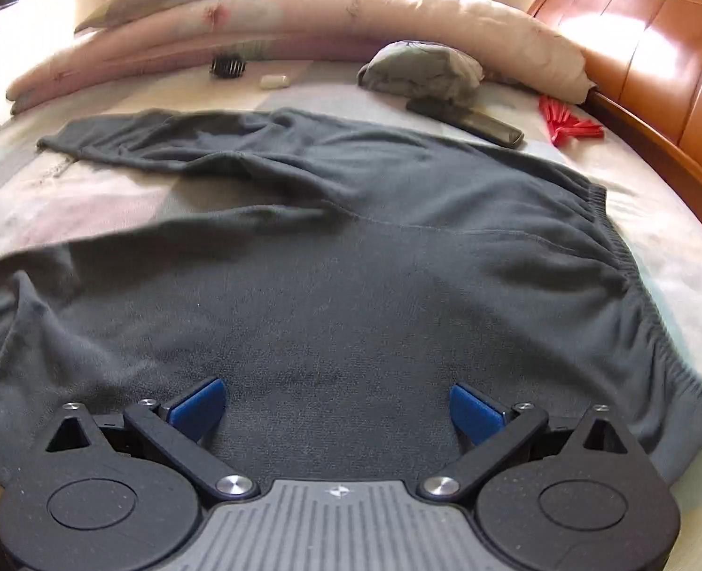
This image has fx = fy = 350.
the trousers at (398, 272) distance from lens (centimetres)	19.5
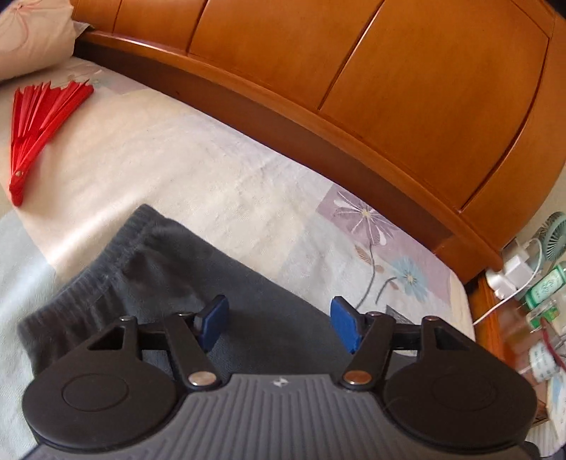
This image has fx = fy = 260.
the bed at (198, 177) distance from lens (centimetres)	26.7
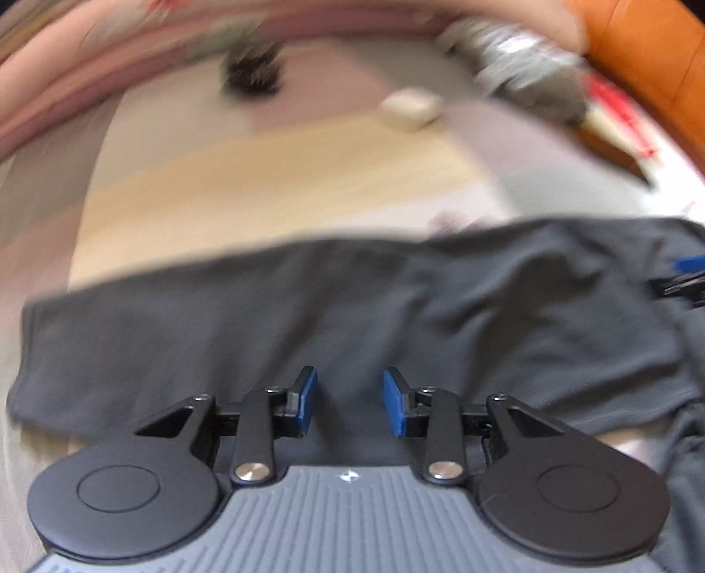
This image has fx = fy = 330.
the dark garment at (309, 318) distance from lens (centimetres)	20.1
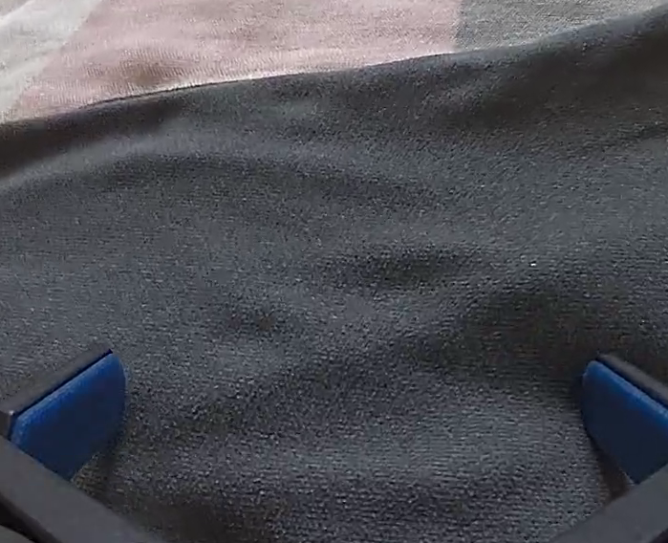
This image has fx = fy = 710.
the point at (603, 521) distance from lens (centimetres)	6.5
